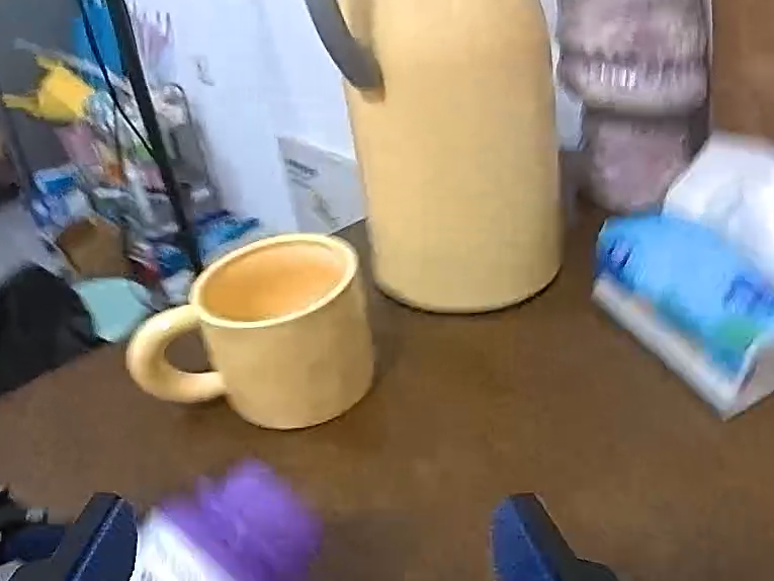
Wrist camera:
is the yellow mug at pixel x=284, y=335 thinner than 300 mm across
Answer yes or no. Yes.
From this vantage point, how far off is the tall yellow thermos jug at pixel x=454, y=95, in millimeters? Approx. 324 mm.
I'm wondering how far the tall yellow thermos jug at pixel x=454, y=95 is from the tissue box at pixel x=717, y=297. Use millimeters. Approx. 182 mm.
